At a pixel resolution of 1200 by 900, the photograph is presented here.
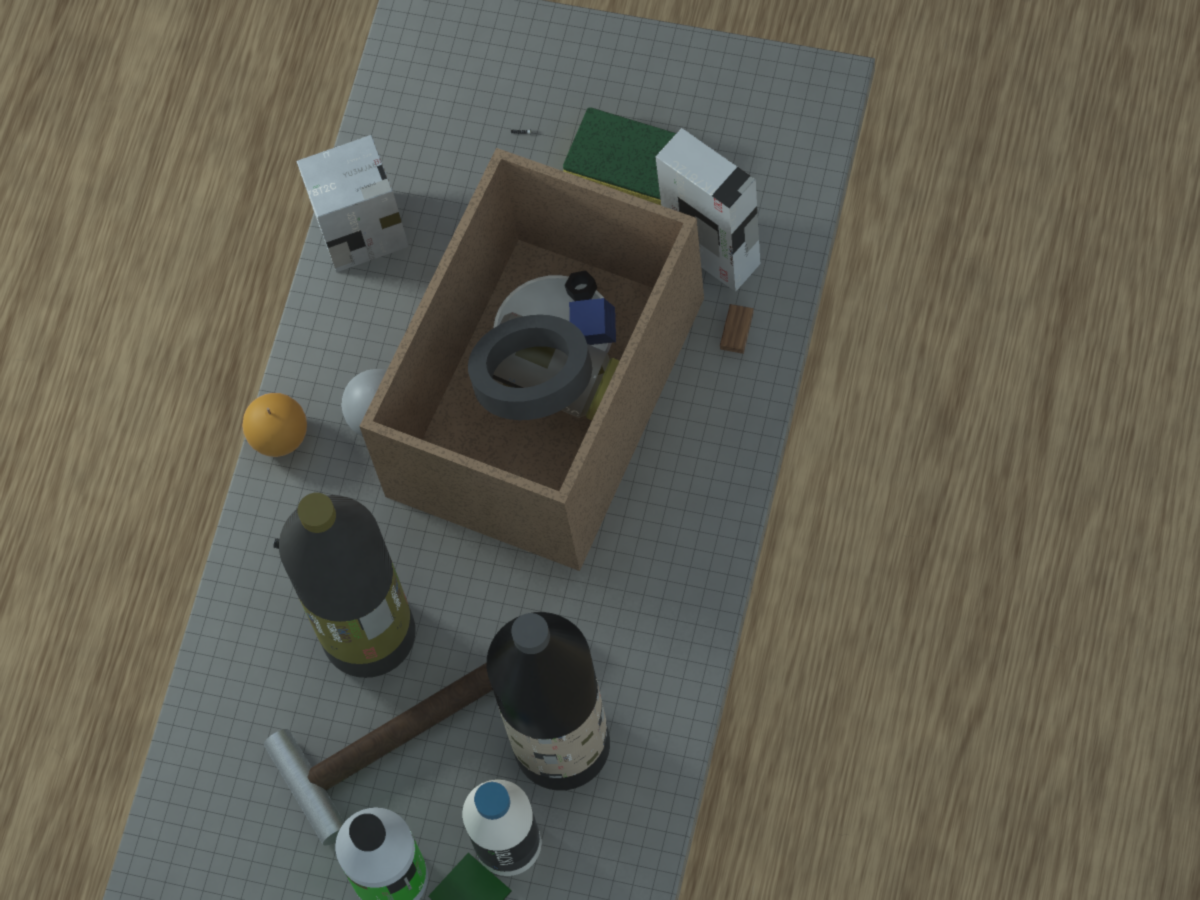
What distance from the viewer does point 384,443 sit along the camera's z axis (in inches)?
108.59

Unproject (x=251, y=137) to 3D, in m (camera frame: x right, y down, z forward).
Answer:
(-0.454, -0.407, 4.022)

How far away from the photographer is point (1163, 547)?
3.71m

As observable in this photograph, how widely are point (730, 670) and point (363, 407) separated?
1.375ft

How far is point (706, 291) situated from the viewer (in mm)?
2959

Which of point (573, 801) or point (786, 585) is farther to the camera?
point (786, 585)

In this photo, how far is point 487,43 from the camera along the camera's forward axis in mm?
3081

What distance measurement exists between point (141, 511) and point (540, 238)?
1041 mm

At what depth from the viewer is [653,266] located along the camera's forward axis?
2.91 metres

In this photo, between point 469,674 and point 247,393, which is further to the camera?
point 247,393

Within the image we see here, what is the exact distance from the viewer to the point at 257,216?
13.045 ft

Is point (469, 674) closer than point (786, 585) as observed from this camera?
Yes

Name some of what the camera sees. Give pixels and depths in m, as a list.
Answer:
- tile [470,883]: 2.747 m
- bottle [502,827]: 2.647 m

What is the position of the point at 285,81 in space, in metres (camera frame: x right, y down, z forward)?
(-0.413, -0.484, 4.050)

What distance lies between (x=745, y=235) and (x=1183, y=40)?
1.30 meters

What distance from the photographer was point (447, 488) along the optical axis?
2800mm

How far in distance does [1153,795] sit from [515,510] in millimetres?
1148

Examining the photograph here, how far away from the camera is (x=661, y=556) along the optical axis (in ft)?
9.38
